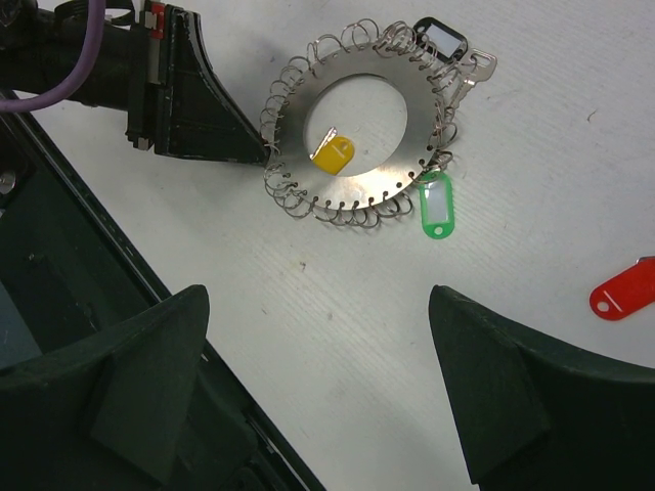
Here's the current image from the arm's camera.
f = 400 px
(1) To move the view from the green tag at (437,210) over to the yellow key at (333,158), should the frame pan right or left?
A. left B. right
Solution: A. left
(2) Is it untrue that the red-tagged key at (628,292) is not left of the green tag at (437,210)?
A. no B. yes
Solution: A. no
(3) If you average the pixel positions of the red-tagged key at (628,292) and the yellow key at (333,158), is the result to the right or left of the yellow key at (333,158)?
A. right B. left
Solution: A. right
